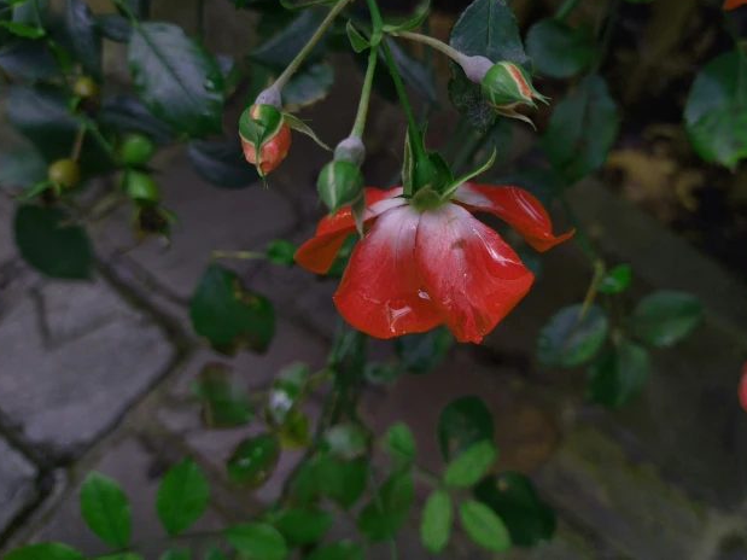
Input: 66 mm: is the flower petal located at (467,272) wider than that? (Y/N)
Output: N
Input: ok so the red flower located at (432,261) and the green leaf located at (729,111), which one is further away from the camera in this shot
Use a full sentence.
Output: Between the green leaf located at (729,111) and the red flower located at (432,261), the one that lies farther from the camera is the green leaf.
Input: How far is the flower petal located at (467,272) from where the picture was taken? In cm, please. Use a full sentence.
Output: The distance from the camera to the flower petal located at (467,272) is 19.9 cm.
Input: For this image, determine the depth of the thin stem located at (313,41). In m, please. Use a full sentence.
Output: Seen from the camera, the thin stem located at (313,41) lies at a depth of 0.186 m.
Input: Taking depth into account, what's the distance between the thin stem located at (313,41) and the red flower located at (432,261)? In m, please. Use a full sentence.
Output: Measured in 3D, the distance from the thin stem located at (313,41) to the red flower located at (432,261) is 0.055 m.
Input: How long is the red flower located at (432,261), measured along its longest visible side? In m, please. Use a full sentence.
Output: Based on the photo, the length of the red flower located at (432,261) is estimated at 0.063 m.
